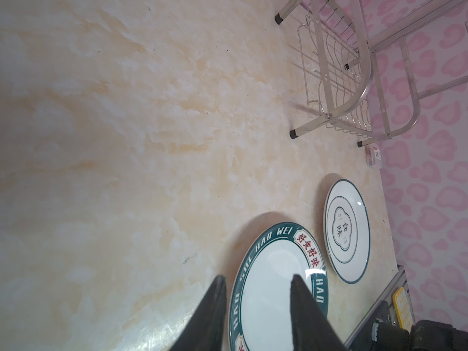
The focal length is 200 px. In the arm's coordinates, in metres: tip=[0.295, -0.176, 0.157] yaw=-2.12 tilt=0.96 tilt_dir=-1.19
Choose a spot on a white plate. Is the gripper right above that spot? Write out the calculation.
White plate: pixel (346, 226)
Where the gripper would land: (158, 256)
Gap right in the picture: about 0.399 m
Gap up in the picture: about 0.027 m
Picture right, in the arm's axes = (cos(yaw), sin(yaw)) = (cos(-2.12), sin(-2.12)) = (-0.522, -0.853)
Picture up, in the arm's axes = (-sin(yaw), cos(yaw)) = (0.853, -0.522)
Move = gap right * picture right + gap up * picture up = 0.399 * (-0.522, -0.853) + 0.027 * (0.853, -0.522) = (-0.185, -0.354) m
Target = tip + move = (0.295, -0.176) + (-0.185, -0.354) = (0.110, -0.530) m
Length of the move = sqrt((-0.185)^2 + (-0.354)^2) = 0.399 m
Lined up (within 0.02 m)? 0.399 >= 0.02, so no
